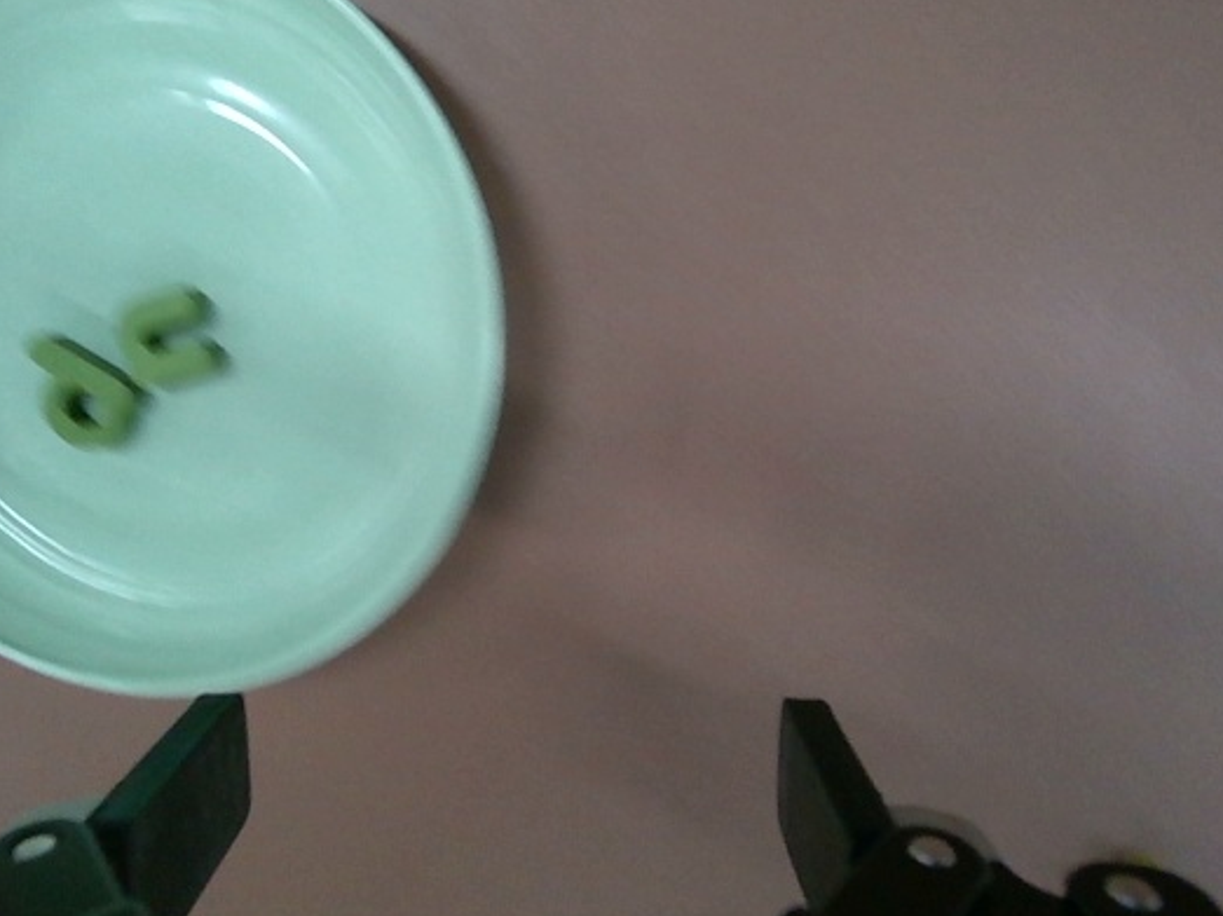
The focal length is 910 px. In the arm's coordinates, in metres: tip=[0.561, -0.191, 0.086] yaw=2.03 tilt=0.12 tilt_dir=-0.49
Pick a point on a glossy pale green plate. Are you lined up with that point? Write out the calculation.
Glossy pale green plate: pixel (90, 101)
Where the gripper would land: (564, 575)
Error right in the picture ≈ -0.124 m
Error up in the picture ≈ 0.132 m
Picture right, in the arm's axes = (cos(yaw), sin(yaw)) = (cos(2.03), sin(2.03)) = (-0.443, 0.896)
Picture up, in the arm's axes = (-sin(yaw), cos(yaw)) = (-0.896, -0.443)
Move = error right · picture right + error up · picture up = -0.124 · (-0.443, 0.896) + 0.132 · (-0.896, -0.443) = (-0.063, -0.170) m
Goal = tip + move = (0.561, -0.191) + (-0.063, -0.170) = (0.498, -0.361) m
Length of the move = √((-0.063)² + (-0.170)²) = 0.181 m
Lined up (within 0.02 m)? 0.181 ≥ 0.02, so no
